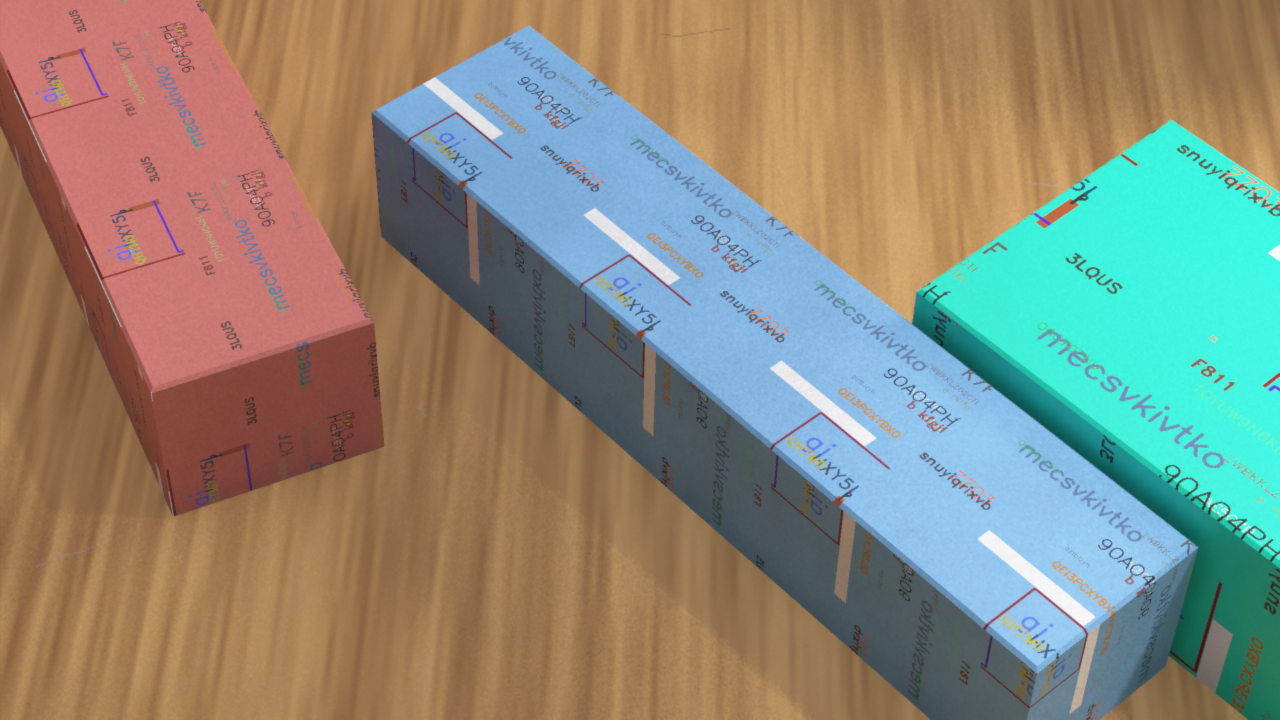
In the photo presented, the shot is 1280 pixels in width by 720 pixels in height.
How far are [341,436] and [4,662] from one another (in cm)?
8.3

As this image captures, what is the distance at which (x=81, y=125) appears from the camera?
575mm

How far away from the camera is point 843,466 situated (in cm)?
51.4

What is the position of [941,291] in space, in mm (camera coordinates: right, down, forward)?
(61, -14, 536)

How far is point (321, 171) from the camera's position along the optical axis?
2.049 feet

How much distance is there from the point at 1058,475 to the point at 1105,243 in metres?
0.059

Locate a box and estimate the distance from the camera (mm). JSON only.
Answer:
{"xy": [779, 395], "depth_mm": 526}

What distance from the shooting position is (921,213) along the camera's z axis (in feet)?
2.029

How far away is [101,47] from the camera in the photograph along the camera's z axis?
23.31 inches

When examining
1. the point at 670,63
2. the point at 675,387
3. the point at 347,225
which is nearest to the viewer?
the point at 675,387

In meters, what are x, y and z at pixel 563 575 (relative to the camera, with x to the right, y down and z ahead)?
(-0.016, 0.044, 0.545)

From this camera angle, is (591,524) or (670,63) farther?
(670,63)

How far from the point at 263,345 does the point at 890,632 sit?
137 mm

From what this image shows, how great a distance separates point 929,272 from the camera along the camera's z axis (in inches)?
23.84

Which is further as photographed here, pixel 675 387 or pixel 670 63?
pixel 670 63

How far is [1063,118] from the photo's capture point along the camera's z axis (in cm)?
64.1

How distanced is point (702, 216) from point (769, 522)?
69 millimetres

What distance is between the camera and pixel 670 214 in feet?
1.837
